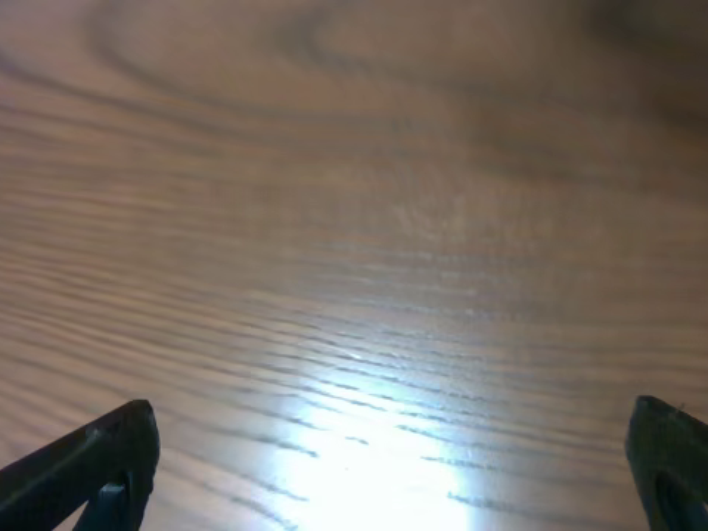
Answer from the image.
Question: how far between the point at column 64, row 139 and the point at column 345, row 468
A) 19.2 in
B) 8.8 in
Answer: B)

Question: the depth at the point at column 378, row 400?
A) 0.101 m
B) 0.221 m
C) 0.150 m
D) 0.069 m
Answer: B)

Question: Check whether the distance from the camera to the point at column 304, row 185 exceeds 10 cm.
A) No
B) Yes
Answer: B)

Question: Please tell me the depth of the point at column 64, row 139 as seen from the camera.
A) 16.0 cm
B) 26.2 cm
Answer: B)

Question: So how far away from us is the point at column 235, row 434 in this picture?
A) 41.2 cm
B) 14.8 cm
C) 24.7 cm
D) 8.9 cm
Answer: C)

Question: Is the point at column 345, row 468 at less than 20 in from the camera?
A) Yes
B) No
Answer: A)

